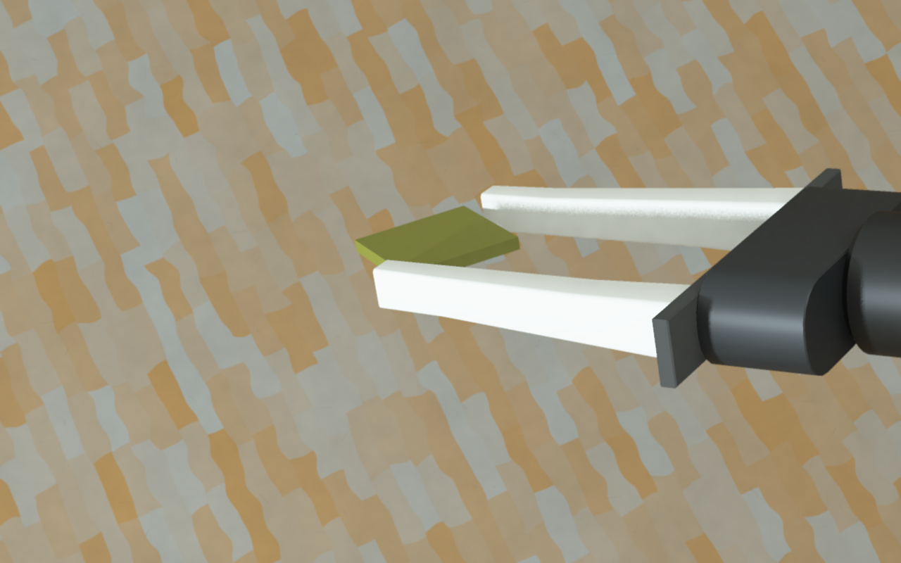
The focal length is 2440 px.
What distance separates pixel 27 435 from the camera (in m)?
1.998

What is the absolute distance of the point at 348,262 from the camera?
202.5 cm

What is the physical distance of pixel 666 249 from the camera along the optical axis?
200.0cm

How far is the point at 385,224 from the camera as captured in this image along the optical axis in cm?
203.4

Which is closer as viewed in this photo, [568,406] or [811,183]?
[811,183]

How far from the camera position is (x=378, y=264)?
884mm

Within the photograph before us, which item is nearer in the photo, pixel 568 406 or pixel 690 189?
pixel 690 189

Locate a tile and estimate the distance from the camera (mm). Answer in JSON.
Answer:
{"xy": [440, 241], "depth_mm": 885}

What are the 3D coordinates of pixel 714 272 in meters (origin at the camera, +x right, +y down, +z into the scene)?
(0.084, -0.003, 0.781)

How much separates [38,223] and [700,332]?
53.50 inches

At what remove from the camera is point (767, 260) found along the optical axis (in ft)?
2.567

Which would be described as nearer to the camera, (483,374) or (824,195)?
(824,195)

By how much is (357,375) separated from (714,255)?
30.7 cm

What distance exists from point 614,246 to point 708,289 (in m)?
1.230

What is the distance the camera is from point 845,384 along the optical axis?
1.942 meters

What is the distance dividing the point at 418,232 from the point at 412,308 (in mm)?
53

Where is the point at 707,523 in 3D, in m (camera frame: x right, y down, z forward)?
(0.201, 0.189, 1.912)

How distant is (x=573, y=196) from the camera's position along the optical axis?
35.06 inches
